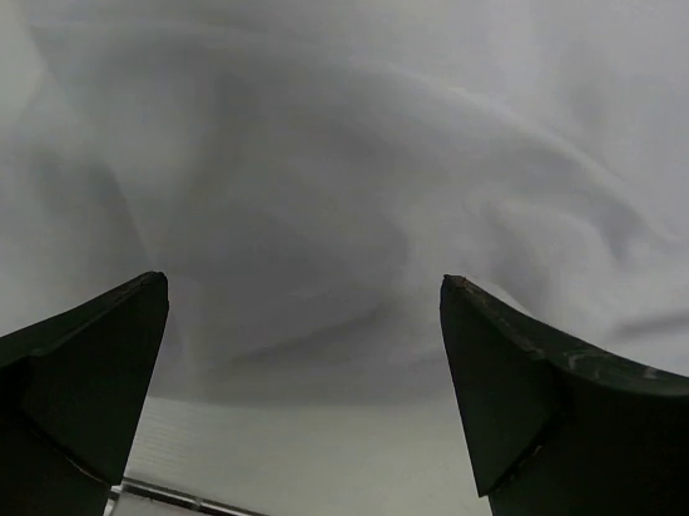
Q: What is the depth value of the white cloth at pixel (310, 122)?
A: approximately 16.4 centimeters
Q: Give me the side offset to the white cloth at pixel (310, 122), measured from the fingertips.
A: right 0.2 centimeters
